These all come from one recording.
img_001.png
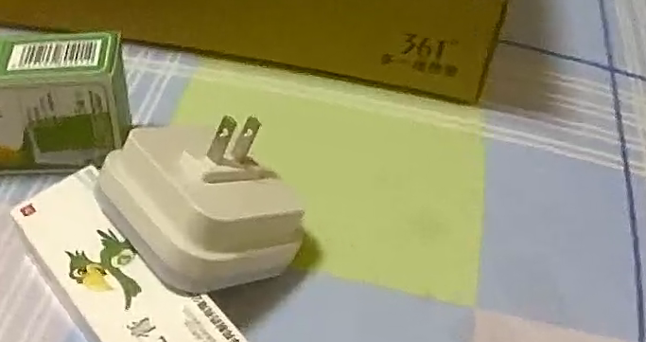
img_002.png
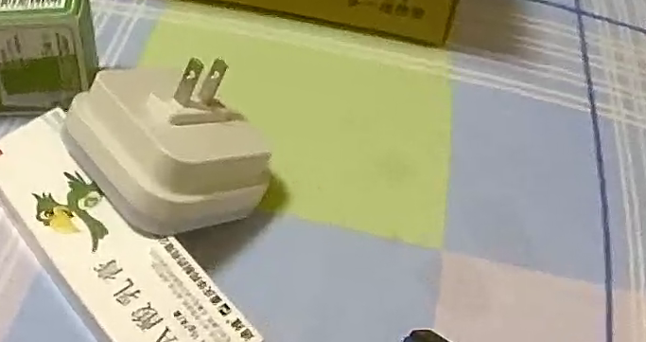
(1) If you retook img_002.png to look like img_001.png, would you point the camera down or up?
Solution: up
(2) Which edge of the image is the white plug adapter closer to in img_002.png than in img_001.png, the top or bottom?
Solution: top
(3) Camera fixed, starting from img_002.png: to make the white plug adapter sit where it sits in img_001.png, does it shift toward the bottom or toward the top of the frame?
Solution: toward the bottom
